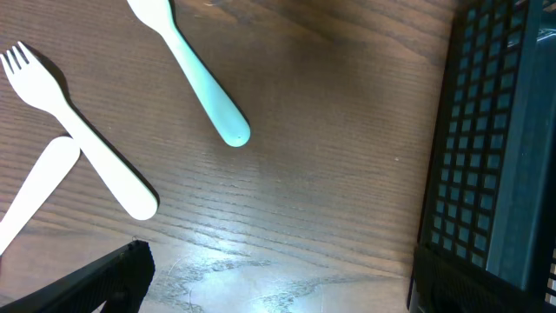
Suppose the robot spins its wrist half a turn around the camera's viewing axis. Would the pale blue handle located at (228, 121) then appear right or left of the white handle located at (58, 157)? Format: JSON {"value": "left"}
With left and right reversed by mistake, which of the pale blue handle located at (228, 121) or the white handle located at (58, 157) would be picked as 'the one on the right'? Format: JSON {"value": "the white handle"}
